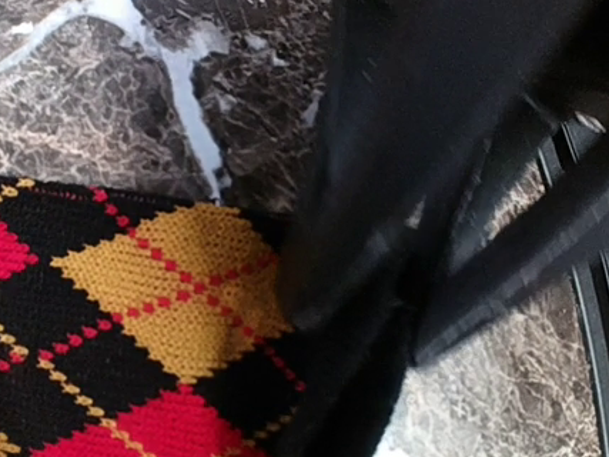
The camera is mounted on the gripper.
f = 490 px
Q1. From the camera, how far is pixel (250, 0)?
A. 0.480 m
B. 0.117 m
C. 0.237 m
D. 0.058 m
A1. B

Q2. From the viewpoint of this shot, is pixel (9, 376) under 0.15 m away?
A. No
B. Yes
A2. B

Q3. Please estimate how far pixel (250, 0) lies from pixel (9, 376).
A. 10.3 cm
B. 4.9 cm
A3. A

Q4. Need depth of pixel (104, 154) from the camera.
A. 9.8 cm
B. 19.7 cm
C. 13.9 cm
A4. A

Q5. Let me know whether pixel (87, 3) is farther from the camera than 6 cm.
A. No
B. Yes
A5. B

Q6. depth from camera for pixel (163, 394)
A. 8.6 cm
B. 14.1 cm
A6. A

